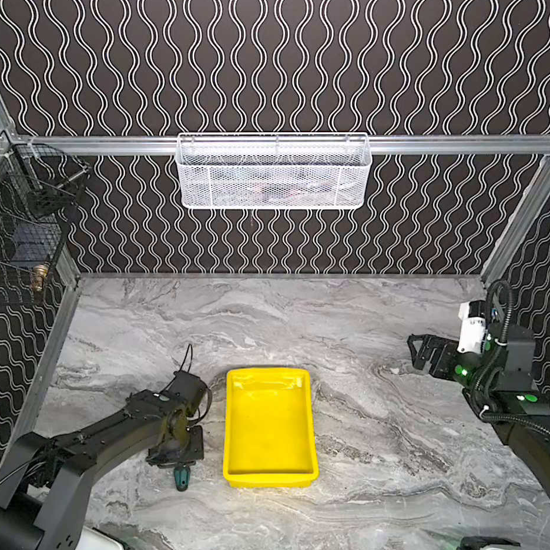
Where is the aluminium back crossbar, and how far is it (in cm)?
(22, 146), 93.1 cm
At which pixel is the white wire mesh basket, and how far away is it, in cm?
(240, 171), 61.4 cm
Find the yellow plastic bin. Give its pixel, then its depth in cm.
(271, 434), 92.7 cm
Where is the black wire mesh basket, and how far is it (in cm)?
(14, 237), 92.5 cm
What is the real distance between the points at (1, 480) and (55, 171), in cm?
78.9
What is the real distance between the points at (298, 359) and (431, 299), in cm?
41.9
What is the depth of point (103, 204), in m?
1.096
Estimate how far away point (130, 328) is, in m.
1.117
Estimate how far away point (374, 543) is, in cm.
80.8
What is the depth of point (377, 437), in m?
0.935
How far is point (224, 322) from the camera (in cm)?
112.7
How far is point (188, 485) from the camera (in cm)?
86.1
